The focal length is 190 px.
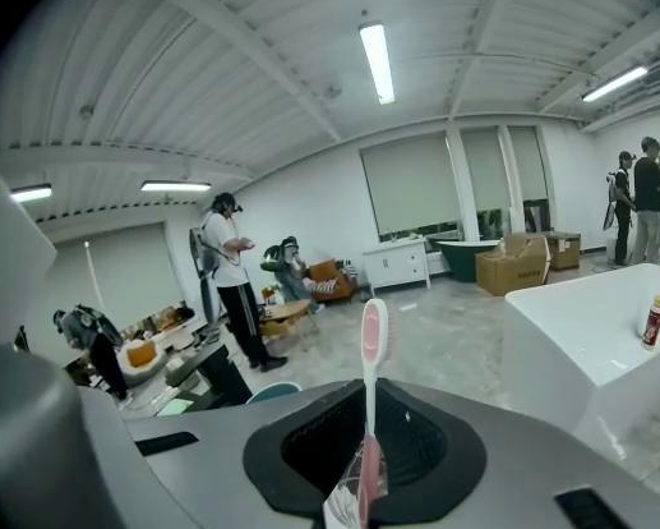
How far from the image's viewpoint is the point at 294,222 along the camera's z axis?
3.827 metres

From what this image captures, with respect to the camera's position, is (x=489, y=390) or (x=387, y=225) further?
(x=387, y=225)

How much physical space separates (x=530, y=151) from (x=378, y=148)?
2.779 meters

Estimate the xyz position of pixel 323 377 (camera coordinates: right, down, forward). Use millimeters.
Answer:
(-84, 931, 1459)

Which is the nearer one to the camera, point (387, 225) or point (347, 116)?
point (347, 116)

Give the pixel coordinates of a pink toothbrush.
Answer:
[369, 371]

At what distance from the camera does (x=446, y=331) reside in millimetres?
1485

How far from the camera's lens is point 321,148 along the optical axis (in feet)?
10.453

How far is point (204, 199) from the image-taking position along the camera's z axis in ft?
14.263

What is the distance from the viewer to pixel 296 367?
5.653 feet

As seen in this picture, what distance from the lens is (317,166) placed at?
3.483m

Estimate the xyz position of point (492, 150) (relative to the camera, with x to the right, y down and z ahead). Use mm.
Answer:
(2626, -2097, 2368)

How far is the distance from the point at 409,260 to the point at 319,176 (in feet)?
7.260

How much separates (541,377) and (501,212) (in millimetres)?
3323

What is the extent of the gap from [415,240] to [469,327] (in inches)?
60.95

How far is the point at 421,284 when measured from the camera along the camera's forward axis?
2.889m

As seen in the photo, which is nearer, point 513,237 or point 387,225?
point 513,237

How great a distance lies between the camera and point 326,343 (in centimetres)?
203.6
